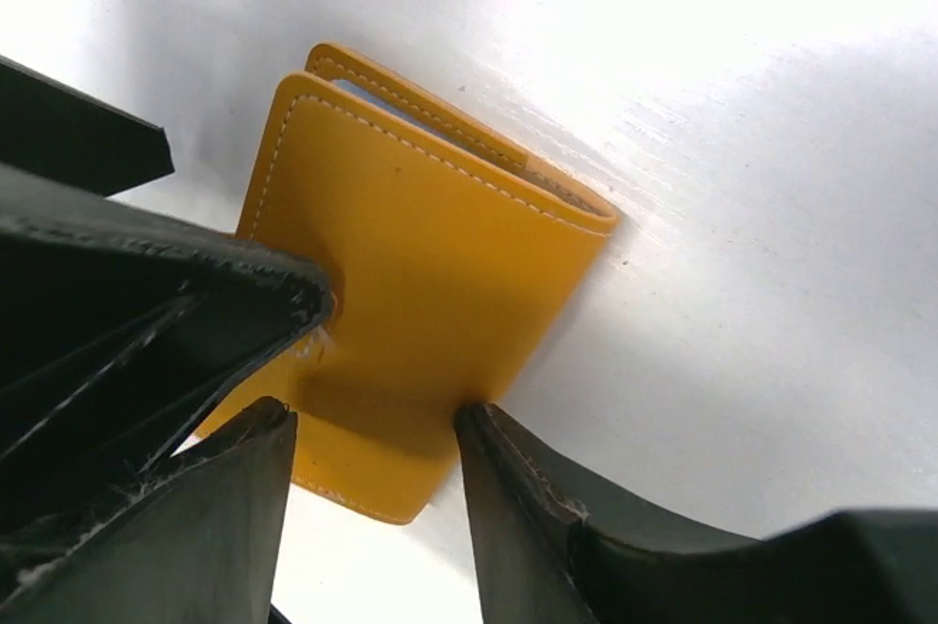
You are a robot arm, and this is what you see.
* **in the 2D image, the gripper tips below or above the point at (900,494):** Above.
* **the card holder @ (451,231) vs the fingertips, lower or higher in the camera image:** Higher.
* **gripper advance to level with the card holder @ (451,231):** 17 millimetres.
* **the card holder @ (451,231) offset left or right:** Right: 16 millimetres.
